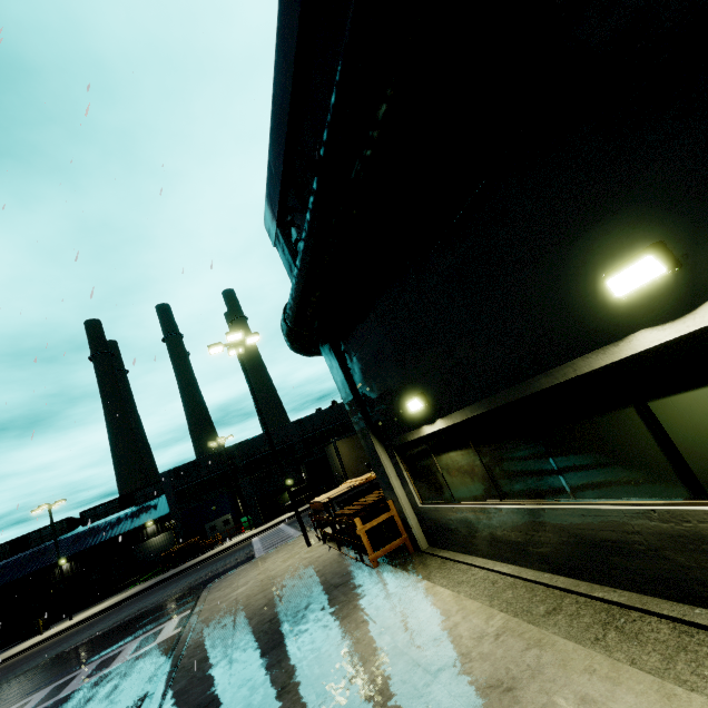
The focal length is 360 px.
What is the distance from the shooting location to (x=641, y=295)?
10.5 feet

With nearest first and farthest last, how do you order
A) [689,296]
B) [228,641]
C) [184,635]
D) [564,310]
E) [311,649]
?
[689,296], [564,310], [311,649], [228,641], [184,635]

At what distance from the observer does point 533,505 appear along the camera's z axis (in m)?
5.25

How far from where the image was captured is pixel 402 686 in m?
4.25

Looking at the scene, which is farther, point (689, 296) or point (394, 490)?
point (394, 490)

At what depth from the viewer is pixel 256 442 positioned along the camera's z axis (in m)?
46.7

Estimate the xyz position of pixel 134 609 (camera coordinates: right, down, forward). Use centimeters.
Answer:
(-1358, 1578, 2198)

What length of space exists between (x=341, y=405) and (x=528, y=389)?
4764 cm

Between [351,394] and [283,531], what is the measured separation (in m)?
21.2

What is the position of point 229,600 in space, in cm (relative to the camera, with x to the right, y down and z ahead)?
(-422, 837, 1209)

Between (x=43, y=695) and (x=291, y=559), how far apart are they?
898 centimetres

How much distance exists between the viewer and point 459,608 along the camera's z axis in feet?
17.5

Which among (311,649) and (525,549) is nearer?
(525,549)

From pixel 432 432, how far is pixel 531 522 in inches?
91.5

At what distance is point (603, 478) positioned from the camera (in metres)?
4.21

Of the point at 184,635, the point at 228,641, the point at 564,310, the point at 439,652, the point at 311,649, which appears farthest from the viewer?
the point at 184,635

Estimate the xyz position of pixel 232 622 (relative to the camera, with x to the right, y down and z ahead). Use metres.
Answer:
(-3.28, 7.24, 9.59)

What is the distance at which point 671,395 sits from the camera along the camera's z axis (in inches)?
132

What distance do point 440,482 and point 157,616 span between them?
56.0 feet

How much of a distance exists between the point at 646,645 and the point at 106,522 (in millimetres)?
56308

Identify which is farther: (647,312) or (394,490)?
(394,490)

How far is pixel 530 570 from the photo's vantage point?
564 centimetres

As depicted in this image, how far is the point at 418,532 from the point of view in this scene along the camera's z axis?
883cm
